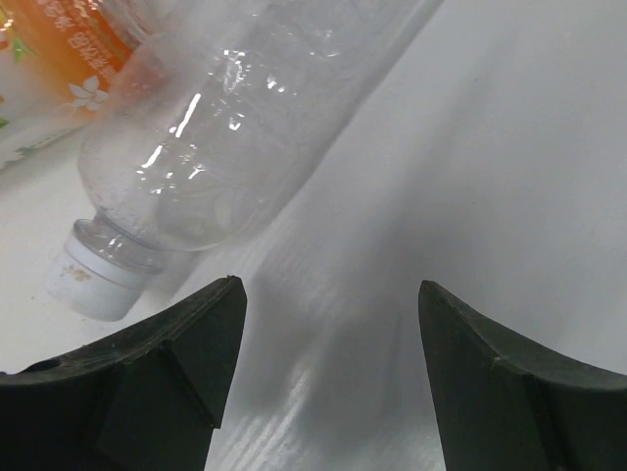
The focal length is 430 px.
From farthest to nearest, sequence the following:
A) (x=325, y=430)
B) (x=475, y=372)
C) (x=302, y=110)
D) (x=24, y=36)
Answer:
(x=302, y=110) → (x=325, y=430) → (x=24, y=36) → (x=475, y=372)

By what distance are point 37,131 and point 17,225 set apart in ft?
0.178

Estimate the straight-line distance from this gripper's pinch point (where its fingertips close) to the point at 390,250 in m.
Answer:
0.035

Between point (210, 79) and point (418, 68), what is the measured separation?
3.63 inches

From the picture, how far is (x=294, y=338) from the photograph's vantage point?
171 mm

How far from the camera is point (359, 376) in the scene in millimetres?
165

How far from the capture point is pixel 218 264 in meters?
0.181

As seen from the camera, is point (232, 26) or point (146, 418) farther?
point (232, 26)

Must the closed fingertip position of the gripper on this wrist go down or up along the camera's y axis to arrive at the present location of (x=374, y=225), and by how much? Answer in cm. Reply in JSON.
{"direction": "up", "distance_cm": 2.2}

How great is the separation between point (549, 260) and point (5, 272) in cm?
23.0

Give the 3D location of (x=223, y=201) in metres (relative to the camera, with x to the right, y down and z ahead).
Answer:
(-0.038, -0.014, 0.184)

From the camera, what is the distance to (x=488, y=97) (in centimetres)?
17.3

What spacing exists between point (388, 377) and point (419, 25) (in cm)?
14.9

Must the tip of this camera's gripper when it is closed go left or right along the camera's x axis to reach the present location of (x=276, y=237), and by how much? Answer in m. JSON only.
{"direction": "left", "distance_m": 0.021}

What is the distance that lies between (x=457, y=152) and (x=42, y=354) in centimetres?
19.4

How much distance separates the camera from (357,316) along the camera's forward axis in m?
0.169

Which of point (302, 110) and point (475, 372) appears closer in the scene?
point (475, 372)

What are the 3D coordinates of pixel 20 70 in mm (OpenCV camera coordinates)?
(-96, -54, 146)

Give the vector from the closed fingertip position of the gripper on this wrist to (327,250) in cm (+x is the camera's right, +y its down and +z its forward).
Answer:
(0.0, -1.2, 2.5)

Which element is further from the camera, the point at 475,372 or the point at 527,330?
the point at 527,330

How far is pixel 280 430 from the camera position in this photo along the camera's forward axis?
0.548 feet

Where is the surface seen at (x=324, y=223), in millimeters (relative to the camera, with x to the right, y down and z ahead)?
(5, -5, 176)

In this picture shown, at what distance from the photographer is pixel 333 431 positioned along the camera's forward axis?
16.4cm

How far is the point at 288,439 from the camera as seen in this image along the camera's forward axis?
0.166 meters

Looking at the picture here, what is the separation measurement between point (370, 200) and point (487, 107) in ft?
0.205

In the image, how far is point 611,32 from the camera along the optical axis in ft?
0.555

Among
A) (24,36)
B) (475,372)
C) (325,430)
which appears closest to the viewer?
(475,372)
